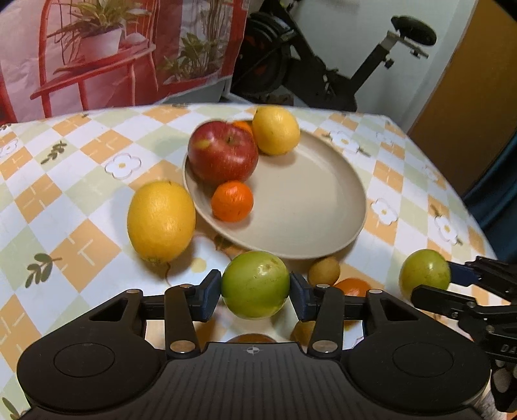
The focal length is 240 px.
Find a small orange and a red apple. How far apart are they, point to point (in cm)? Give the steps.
Small orange: pixel (232, 199), depth ≈ 19.8 cm
Red apple: pixel (223, 152), depth ≈ 20.0 cm
Difference in the image plane ≈ 4.1 cm
Depth difference = 20.0 − 19.8 = 0.2 cm
Straight-line distance = √(difference in the image plane² + depth difference²) = √(4.1² + 0.2²) = 4.1 cm
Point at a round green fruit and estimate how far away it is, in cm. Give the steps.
Pixel: (255, 280)
Edge pixels: (221, 285), (289, 285)
Size in the image = 289 − 221 = 68 px
Actual size ≈ 3.7 cm
Distance from the camera = focal length × actual size ÷ size in the image = 240 × 3.7 ÷ 68 = 13.1 cm
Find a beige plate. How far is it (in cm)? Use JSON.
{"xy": [309, 207], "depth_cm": 25.1}
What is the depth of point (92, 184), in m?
0.218
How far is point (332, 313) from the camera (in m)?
0.079
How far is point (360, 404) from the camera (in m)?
0.038
